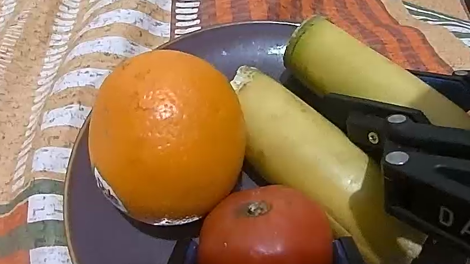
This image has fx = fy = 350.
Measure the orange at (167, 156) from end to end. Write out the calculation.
Real size ≈ 6.2 cm
Endpoints: (167, 50), (167, 224)
Size in pixels = 224 − 50 = 174 px
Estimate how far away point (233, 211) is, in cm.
10.6
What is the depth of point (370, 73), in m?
0.14
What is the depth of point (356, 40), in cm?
15.8
